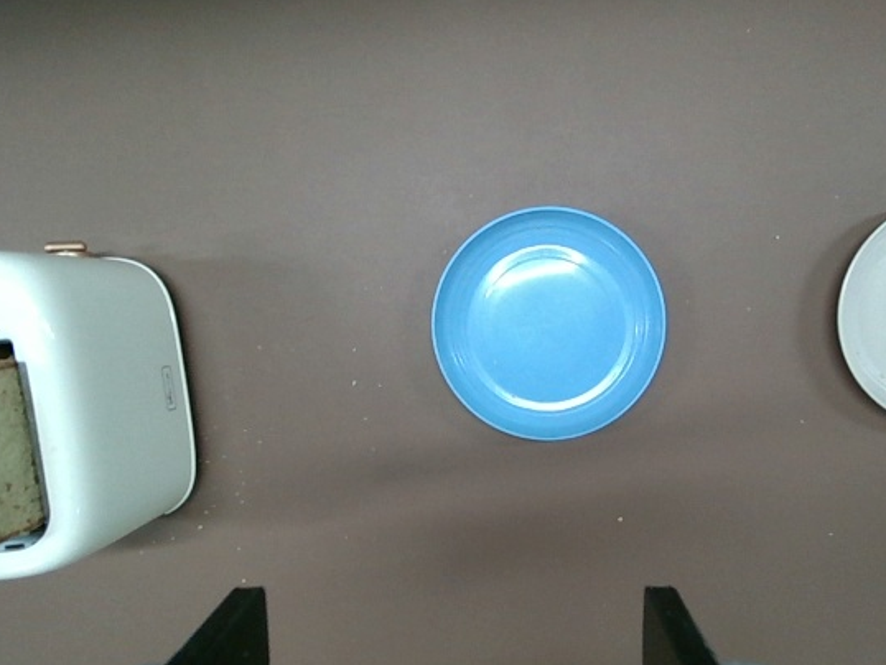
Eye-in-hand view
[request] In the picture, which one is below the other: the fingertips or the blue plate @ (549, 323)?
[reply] The fingertips
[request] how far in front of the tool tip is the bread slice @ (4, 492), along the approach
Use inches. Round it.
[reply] 9in
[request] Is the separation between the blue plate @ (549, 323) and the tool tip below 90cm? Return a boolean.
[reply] True
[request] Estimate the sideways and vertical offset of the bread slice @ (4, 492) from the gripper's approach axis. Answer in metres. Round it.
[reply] Left: 0.30m, down: 0.04m
